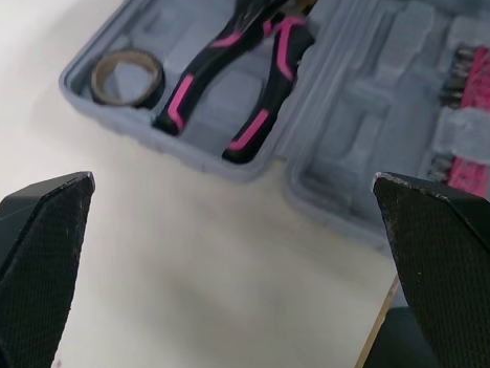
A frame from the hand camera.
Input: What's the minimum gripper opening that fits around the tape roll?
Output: ~0.041 metres
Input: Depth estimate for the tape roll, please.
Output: ~0.235 metres
